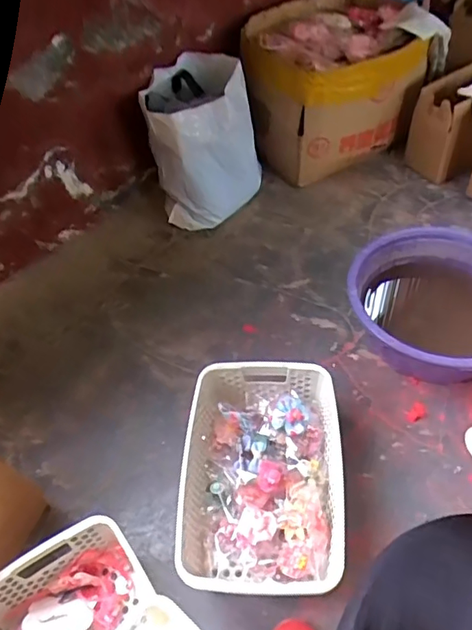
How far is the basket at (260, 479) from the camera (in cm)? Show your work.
Endpoints: (261, 361), (261, 596)
Physical span ~ 31.7 cm
Span in the image = 596 - 361 = 235 px
Focal length ~ 510 px
Distance from the camera = focal length * physical span / span in the image = 510 * 31.7 / 235 = 68.8 cm
